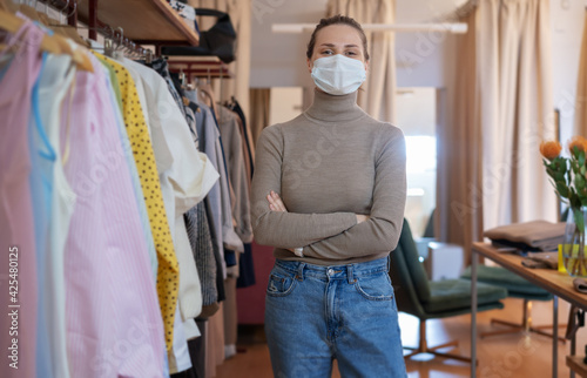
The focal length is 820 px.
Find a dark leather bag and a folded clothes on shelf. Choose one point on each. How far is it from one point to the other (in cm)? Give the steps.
Dark leather bag: at (210, 39), depth ≈ 338.5 cm
Folded clothes on shelf: at (528, 235), depth ≈ 307.8 cm
Difference in the image plane ≈ 145.0 cm
Depth difference = 338.5 - 307.8 = 30.7 cm
Total distance = √(difference in the image plane² + depth difference²) = √(145.0² + 30.7²) = 148.2 cm
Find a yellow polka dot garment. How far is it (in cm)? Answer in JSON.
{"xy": [150, 198], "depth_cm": 189.0}
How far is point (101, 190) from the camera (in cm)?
171.9
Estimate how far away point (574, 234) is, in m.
2.586
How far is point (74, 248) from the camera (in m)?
1.674
